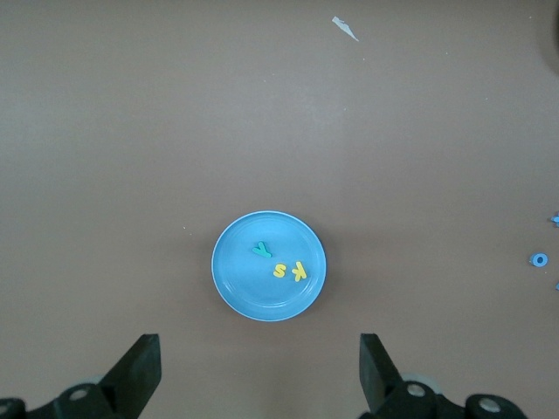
From the end effector fingertips to the blue plate located at column 268, row 259 it is 44 cm.
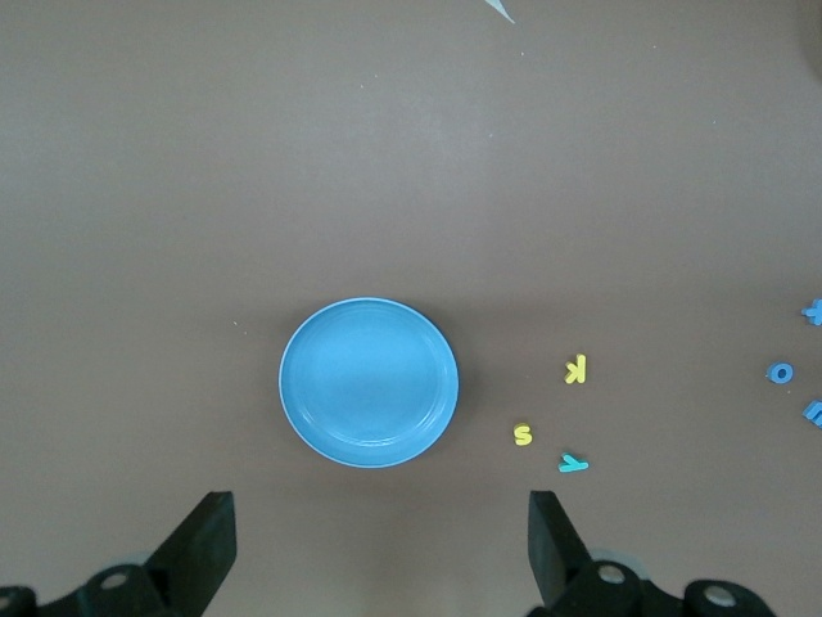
From the end effector fingertips to the blue plate located at column 369, row 382 it is 41 cm.
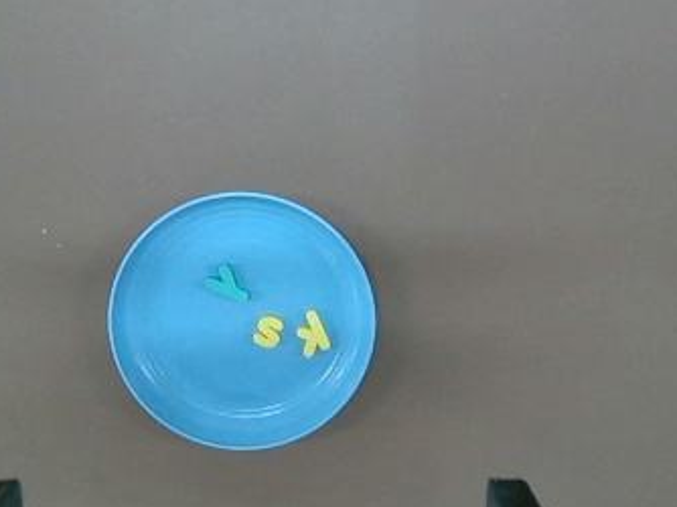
From the end effector fingertips to the blue plate located at column 244, row 311 it is 44 cm.
